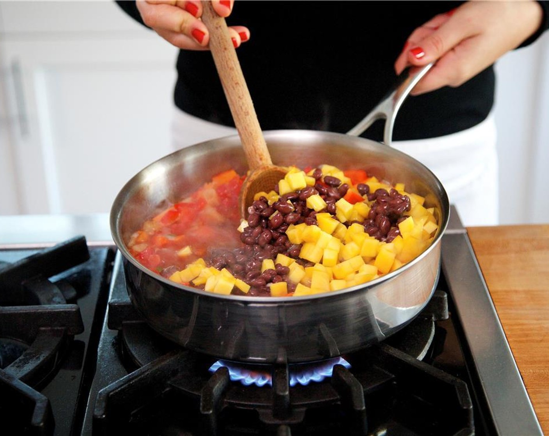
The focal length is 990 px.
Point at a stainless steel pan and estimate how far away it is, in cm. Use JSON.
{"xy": [280, 314], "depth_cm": 71.7}
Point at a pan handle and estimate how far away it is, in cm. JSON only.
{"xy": [391, 104], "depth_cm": 96.9}
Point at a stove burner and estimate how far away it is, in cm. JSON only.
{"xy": [294, 372], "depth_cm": 76.7}
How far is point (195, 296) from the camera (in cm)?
72.3
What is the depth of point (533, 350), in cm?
80.0
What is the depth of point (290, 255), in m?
0.866
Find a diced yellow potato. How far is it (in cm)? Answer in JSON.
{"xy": [347, 267], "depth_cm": 82.1}
